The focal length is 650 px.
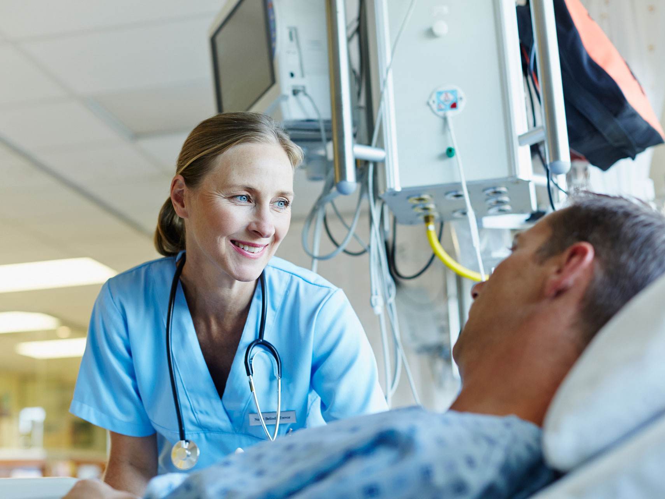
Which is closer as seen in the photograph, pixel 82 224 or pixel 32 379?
pixel 82 224

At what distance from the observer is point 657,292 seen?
22.3 inches

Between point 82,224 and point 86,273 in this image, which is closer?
point 82,224

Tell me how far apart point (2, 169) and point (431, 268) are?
2.50 meters

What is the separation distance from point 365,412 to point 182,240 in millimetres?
564

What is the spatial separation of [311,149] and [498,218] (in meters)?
0.60

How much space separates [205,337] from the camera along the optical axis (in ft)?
4.21

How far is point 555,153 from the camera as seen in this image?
1167 mm

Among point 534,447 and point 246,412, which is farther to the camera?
point 246,412

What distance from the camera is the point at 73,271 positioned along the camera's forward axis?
211 inches

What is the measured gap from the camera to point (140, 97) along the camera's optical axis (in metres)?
2.98

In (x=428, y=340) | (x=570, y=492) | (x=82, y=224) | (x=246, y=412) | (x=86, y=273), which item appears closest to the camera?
(x=570, y=492)

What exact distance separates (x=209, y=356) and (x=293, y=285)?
214 millimetres

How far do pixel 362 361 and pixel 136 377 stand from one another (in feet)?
1.45

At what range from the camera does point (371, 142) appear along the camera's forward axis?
5.62 feet

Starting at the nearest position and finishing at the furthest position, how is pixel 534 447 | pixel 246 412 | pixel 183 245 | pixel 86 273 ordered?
pixel 534 447 → pixel 246 412 → pixel 183 245 → pixel 86 273

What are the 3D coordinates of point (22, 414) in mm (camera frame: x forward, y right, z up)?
(7669, -3675, -1963)

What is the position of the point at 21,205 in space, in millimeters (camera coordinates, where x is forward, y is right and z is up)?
(4067, -1959, 276)

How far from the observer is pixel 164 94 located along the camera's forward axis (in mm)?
2976

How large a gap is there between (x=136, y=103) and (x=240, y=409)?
2205 mm

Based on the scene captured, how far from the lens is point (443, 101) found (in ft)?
4.72

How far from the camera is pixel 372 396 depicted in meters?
1.18

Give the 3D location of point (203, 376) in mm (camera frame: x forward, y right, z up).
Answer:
(1215, -241, -239)
